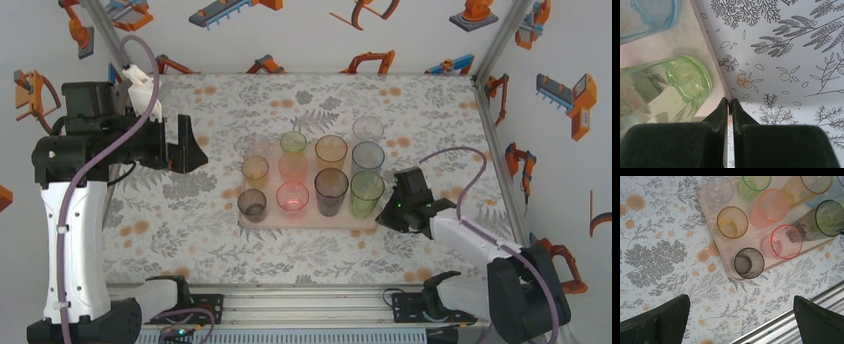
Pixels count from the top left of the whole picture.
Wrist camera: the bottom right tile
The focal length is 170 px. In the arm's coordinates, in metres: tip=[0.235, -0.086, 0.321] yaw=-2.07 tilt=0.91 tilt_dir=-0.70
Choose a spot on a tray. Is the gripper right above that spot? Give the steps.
Tray: pixel (725, 255)
Where the gripper would land: (713, 285)
Offset right in the image ≈ 0.032 m
Offset up in the image ≈ 0.081 m
Image right, in the arm's axes = (cos(yaw), sin(yaw)) = (cos(-2.07), sin(-2.07)) = (-0.479, -0.878)
Image up, in the arm's axes = (-sin(yaw), cos(yaw)) = (0.878, -0.479)
Move = offset right × image right + offset up × image up = 0.032 × (-0.479, -0.878) + 0.081 × (0.878, -0.479) = (0.056, -0.067) m
New position = tip + move = (0.235, -0.086) + (0.056, -0.067) = (0.291, -0.153) m
Length of the move = √(0.056² + (-0.067)²) = 0.087 m
Lined up (within 0.02 m)? 0.087 ≥ 0.02, so no
